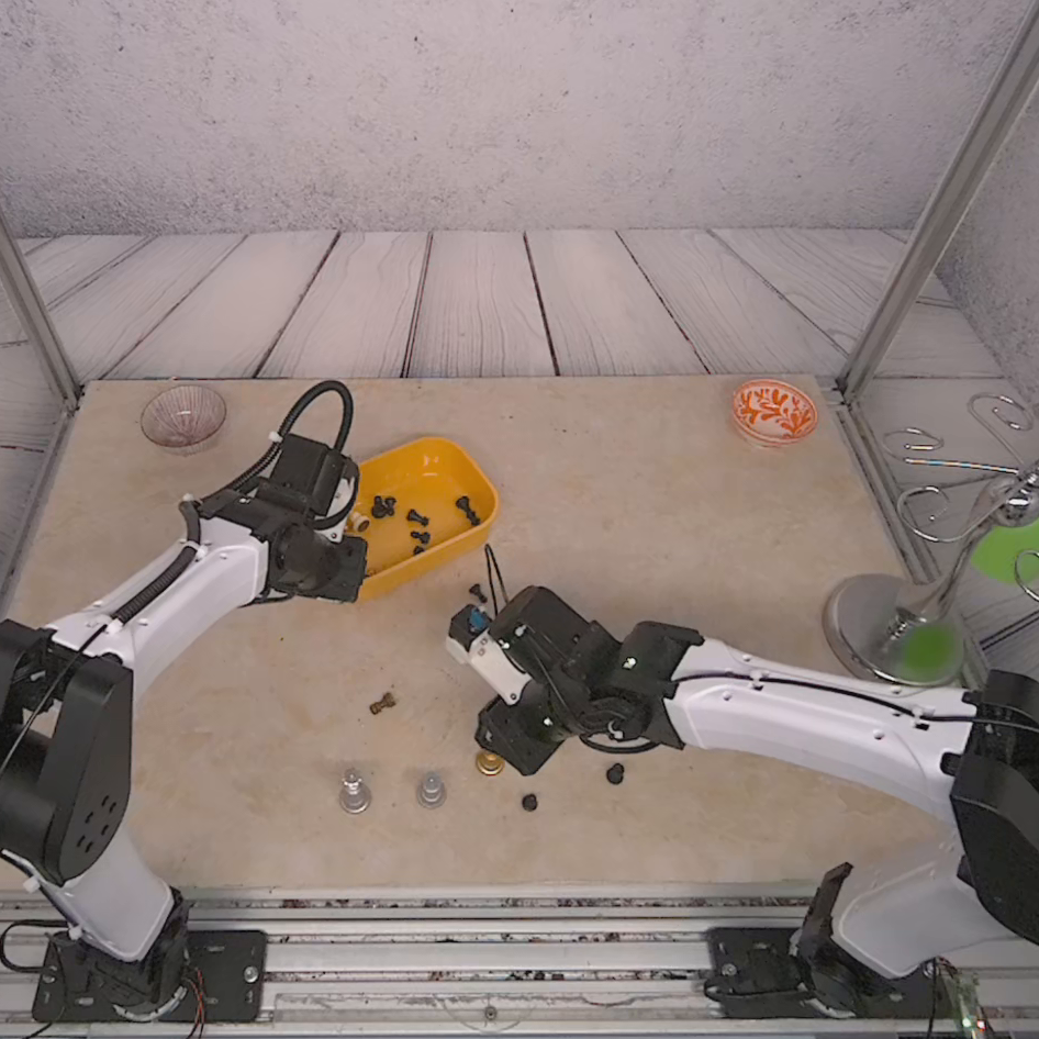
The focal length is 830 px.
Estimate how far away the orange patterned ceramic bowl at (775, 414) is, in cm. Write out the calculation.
Edges: (732, 414), (818, 414)
True size ≈ 11.3 cm
Apparent size = 818 - 732 = 86 px
Depth = focal length · true size / apparent size = 830 · 11.3 / 86 = 109.1 cm
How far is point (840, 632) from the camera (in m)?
0.955
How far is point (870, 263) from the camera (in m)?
1.117
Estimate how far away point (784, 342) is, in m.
1.230
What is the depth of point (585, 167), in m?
1.014
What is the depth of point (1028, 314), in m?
0.924
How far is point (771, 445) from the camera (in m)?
1.118
